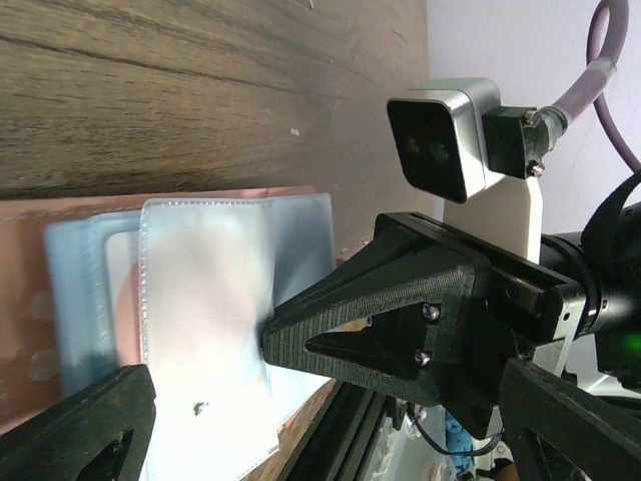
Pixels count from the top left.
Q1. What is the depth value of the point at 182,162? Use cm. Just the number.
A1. 12.6

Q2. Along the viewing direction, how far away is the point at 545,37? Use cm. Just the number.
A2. 57.3

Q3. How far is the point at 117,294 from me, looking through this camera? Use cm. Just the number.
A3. 9.1

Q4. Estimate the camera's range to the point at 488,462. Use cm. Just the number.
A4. 127.6

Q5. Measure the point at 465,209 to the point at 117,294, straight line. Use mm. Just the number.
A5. 144

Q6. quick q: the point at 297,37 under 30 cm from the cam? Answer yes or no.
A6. Yes.

